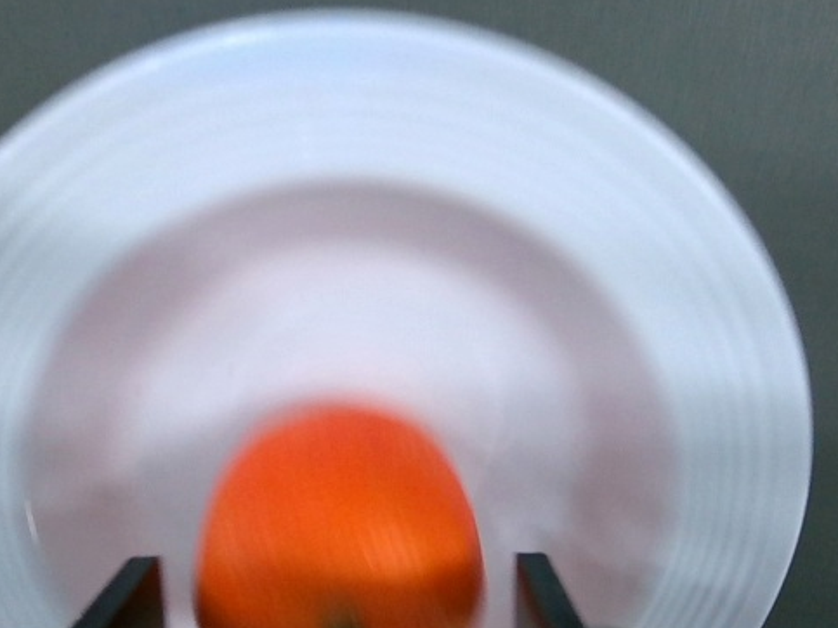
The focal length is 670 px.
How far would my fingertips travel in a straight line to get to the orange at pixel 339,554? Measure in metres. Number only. 0.035
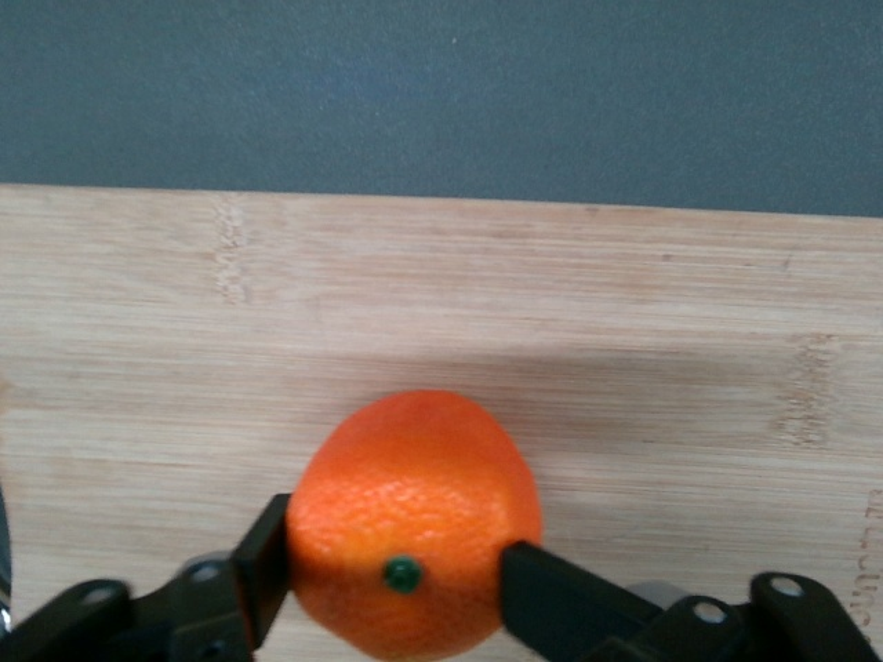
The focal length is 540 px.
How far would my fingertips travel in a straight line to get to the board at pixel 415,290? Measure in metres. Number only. 0.077
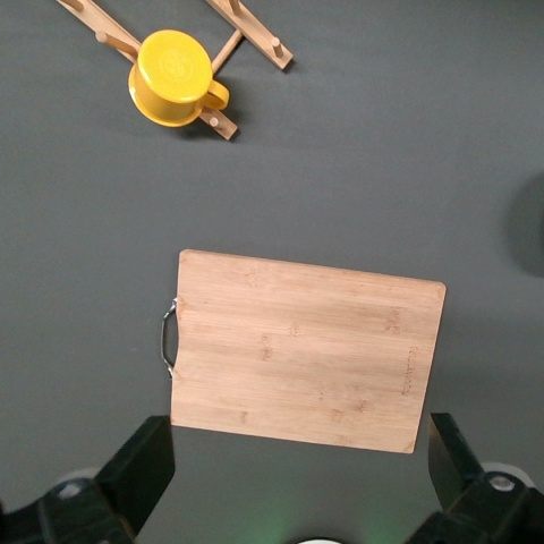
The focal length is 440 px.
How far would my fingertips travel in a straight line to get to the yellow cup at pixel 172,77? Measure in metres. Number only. 0.371
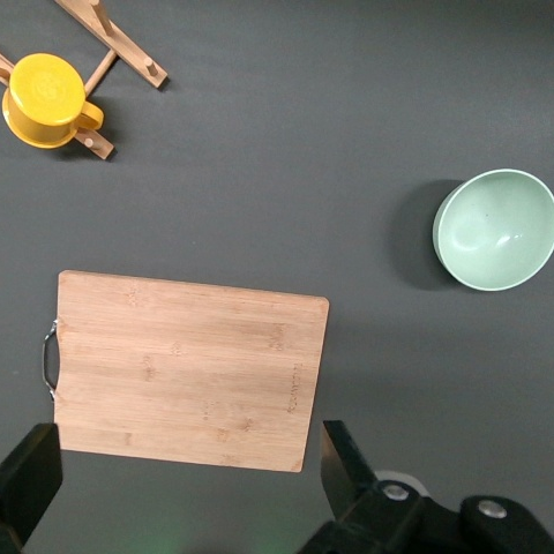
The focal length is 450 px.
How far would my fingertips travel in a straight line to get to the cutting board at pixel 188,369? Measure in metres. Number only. 0.402
